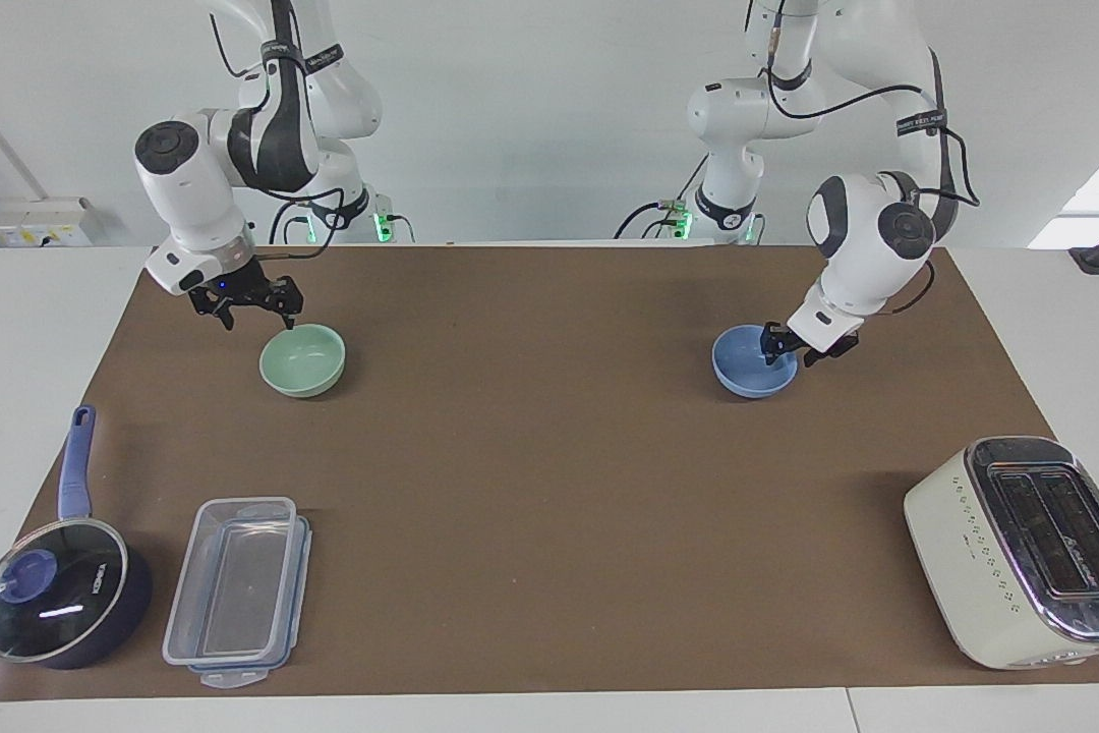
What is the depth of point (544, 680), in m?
0.79
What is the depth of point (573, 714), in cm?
77.1
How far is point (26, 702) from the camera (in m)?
0.77
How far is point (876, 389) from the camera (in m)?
1.06
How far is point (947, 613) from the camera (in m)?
0.82
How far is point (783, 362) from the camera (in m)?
1.04
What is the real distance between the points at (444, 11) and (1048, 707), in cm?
168.1
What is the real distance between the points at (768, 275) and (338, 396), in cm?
82.9
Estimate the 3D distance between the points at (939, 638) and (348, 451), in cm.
87.3
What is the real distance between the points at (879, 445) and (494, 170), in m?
1.29
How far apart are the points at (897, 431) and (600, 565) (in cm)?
54.5
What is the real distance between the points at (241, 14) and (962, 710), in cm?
124.9
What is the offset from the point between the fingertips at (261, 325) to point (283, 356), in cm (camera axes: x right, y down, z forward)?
0.6, 4.8, 7.3
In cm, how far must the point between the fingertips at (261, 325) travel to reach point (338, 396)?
16.5
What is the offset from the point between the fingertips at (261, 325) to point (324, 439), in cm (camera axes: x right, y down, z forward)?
9.4, 18.0, 1.3
